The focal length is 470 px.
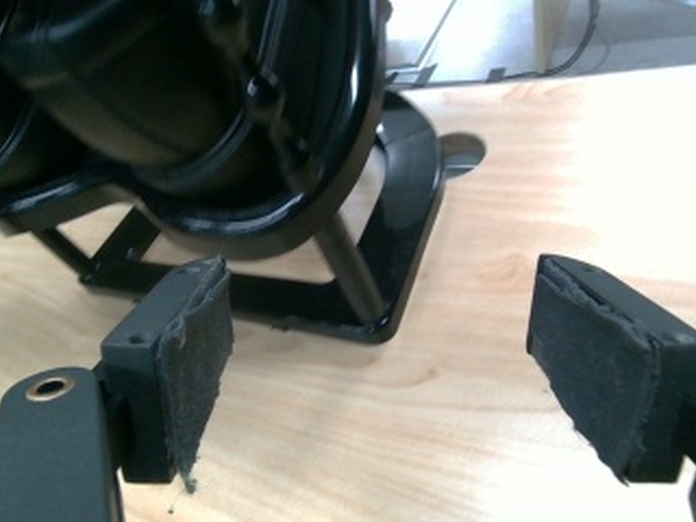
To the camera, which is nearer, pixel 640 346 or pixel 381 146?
pixel 640 346

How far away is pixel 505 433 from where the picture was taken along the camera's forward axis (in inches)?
8.01

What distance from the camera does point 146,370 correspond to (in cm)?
6.7

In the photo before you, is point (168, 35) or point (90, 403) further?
point (168, 35)

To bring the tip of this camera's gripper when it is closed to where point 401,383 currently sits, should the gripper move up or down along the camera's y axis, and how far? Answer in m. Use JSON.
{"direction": "down", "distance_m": 0.052}

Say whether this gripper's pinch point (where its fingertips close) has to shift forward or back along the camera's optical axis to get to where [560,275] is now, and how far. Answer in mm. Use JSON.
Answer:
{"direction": "back", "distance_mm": 20}

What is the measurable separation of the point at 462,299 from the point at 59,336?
297 mm

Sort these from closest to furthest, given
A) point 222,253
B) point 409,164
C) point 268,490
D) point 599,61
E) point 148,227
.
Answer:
point 222,253 → point 268,490 → point 409,164 → point 148,227 → point 599,61

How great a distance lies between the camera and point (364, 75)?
18.7cm

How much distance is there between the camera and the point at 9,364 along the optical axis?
34.9 cm

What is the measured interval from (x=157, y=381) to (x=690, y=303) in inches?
9.12

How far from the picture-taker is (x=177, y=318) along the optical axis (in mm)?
75

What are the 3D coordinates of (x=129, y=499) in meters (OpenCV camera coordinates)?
(-0.115, 0.125, 0.243)

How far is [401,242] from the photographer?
28.1 cm

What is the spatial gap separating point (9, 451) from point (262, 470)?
0.632ft

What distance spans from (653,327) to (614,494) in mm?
143

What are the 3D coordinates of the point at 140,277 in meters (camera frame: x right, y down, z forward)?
(-0.152, 0.012, 0.342)

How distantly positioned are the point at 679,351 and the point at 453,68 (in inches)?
70.04

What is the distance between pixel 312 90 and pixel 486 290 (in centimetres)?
13.6

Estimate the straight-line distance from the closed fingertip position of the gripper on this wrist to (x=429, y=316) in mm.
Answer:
147

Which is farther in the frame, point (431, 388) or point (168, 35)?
point (431, 388)

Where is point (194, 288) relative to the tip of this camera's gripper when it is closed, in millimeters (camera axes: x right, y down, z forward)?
(-35, -4, -27)

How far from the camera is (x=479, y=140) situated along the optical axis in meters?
0.331

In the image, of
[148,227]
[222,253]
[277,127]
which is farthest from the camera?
[148,227]

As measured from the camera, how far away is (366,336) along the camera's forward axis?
24.9cm

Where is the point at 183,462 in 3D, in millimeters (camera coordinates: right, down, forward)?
(-26, 32, 75)

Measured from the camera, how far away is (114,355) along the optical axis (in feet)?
0.220
